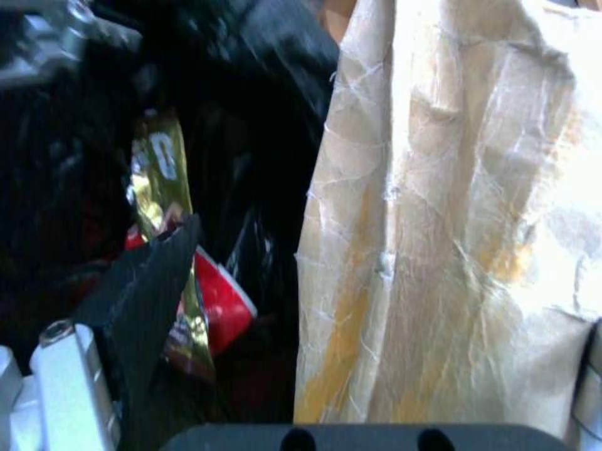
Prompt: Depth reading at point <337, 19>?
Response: 66.8 cm.

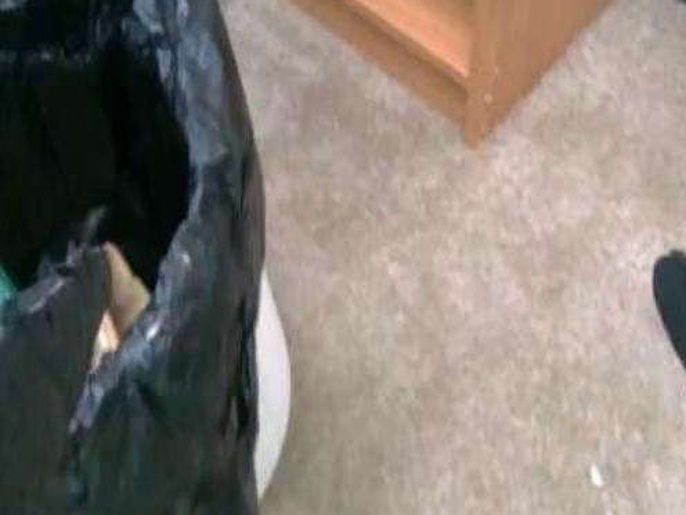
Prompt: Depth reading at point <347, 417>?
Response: 58.8 cm.

